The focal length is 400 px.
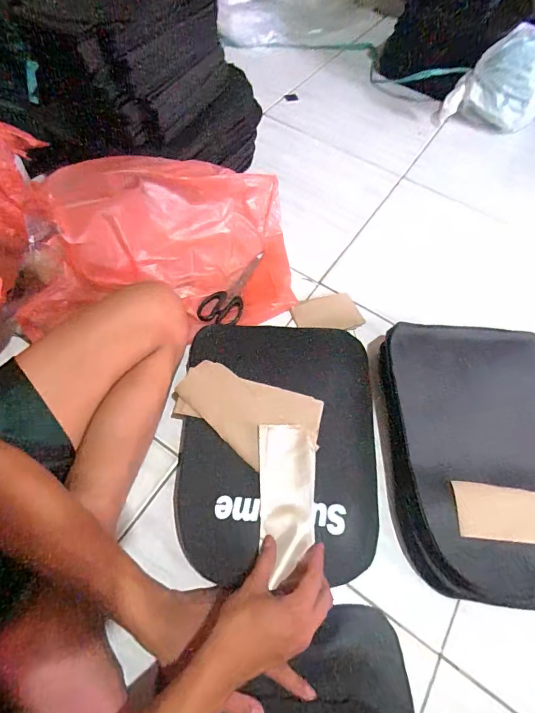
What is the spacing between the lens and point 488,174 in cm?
104.3

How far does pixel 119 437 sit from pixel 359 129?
2.992 ft

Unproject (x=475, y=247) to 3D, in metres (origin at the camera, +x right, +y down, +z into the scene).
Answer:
(0.425, -0.226, 0.806)

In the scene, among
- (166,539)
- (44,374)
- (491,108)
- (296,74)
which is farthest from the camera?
(296,74)

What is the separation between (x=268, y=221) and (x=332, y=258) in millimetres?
151

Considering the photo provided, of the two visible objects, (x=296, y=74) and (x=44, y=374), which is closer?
(x=44, y=374)

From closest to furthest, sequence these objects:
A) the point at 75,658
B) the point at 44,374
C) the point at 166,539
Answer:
1. the point at 75,658
2. the point at 44,374
3. the point at 166,539

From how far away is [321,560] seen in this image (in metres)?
0.48

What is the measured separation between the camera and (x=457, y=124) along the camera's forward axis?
3.056 ft

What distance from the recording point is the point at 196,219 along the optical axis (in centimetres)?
66.5

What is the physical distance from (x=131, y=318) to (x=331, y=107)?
81.9 cm

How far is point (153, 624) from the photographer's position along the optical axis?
0.43 m

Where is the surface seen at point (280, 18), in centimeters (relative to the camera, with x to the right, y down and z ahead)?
(3.3, -87.1, 95.8)

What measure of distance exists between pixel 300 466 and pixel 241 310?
0.27 m

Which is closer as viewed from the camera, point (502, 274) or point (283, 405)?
point (283, 405)

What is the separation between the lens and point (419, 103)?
3.153 feet

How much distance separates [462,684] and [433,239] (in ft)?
2.34

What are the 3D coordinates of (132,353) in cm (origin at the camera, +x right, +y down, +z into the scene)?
(-17.9, -0.6, 52.3)

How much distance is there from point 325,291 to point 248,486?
37.2 centimetres

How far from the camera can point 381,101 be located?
0.98 m

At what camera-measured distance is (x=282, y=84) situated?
3.570 feet

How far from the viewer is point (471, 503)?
506 mm
